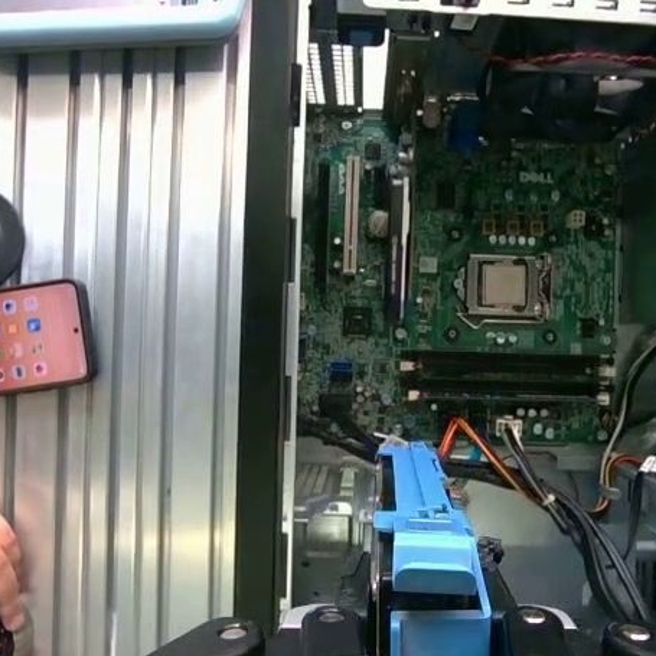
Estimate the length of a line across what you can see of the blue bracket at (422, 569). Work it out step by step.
Actual size ≈ 1.9 cm
Edge pixels: (392, 572), (478, 564)
Size in the image = √((478 - 392)² + (572 - 564)²) = 86 px
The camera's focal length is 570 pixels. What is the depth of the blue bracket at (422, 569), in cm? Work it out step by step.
Distance = focal length · actual size / size in the image = 570 · 1.9 / 86 = 12.6 cm
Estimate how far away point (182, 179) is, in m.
0.44
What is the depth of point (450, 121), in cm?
41.5
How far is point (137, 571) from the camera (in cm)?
43.8
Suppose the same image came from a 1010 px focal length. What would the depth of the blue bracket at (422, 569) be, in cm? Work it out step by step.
Distance = focal length · actual size / size in the image = 1010 · 1.9 / 86 = 22.3 cm
